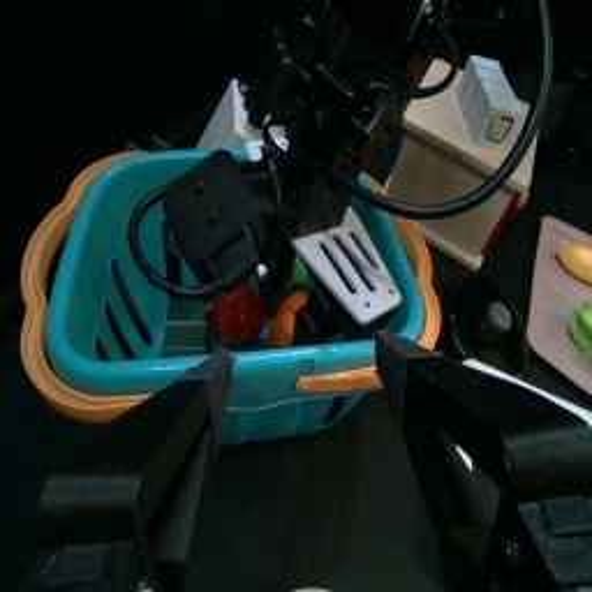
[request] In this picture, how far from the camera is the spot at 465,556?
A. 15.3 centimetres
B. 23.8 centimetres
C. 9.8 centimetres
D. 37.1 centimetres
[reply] C
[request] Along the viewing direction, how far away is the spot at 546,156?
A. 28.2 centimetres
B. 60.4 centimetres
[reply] B
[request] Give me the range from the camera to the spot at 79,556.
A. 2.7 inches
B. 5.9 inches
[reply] A
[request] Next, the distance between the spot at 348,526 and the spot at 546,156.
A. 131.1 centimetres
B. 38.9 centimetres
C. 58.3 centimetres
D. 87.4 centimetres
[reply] C
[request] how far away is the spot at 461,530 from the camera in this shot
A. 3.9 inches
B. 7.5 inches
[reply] A
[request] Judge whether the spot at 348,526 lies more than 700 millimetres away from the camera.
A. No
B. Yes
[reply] A
